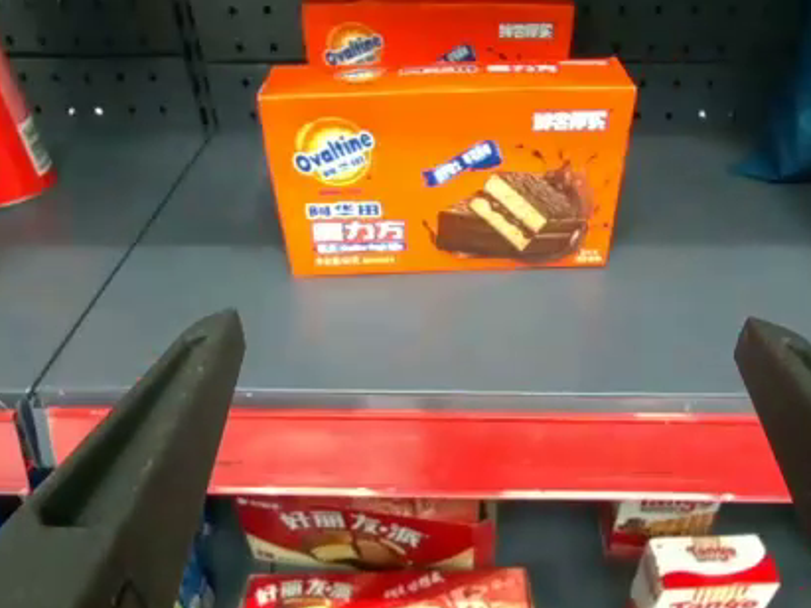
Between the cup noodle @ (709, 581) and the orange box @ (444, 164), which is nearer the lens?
orange box
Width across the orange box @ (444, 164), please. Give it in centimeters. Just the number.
10.5
